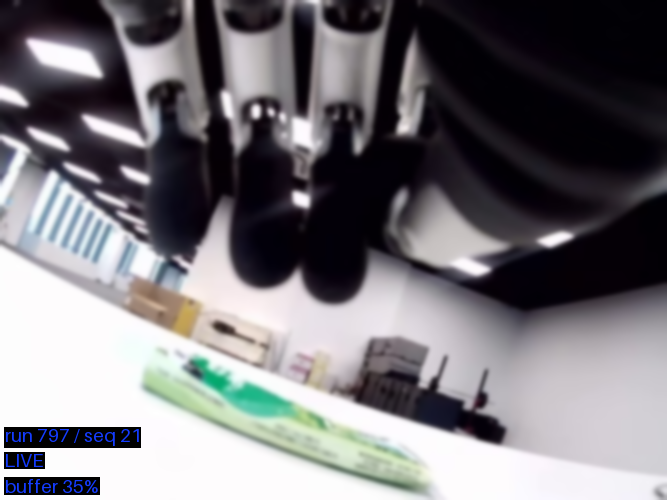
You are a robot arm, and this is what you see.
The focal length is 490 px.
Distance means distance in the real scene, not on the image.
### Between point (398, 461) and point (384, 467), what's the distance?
0.7 cm

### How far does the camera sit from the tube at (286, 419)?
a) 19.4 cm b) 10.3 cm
a

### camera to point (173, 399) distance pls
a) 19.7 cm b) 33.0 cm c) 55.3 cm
a

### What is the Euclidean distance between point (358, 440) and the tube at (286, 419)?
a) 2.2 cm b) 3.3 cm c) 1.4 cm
b

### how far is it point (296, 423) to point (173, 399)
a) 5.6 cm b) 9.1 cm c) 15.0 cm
a

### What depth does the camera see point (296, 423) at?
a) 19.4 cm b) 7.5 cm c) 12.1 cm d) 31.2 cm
a

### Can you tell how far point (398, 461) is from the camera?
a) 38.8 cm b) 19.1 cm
b

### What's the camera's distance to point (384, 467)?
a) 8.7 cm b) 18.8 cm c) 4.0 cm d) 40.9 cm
b

